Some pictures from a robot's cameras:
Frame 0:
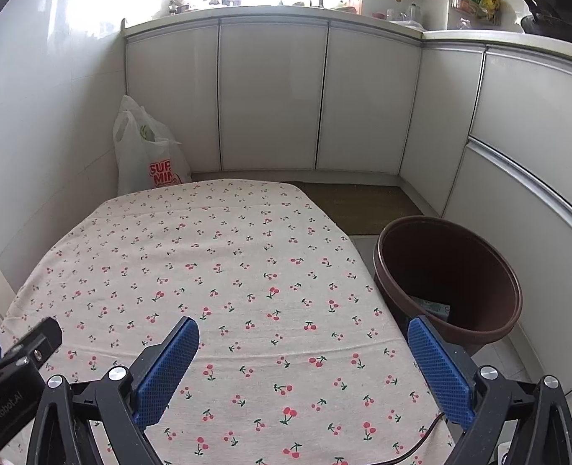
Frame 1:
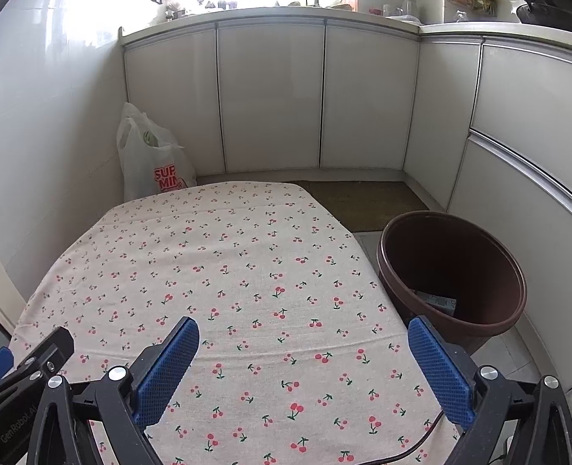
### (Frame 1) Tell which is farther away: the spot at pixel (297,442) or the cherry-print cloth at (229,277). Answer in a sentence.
For the spot at pixel (297,442) versus the cherry-print cloth at (229,277), the deeper object is the cherry-print cloth at (229,277).

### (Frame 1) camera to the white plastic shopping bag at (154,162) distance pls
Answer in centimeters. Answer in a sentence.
The distance between the lens and the white plastic shopping bag at (154,162) is 82.4 cm.

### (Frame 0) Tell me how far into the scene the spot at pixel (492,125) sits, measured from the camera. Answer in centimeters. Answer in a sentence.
The estimated depth of the spot at pixel (492,125) from the camera is 51.0 cm.

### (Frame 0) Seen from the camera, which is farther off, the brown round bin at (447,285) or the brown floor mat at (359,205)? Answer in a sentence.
For the brown round bin at (447,285) versus the brown floor mat at (359,205), the deeper object is the brown floor mat.

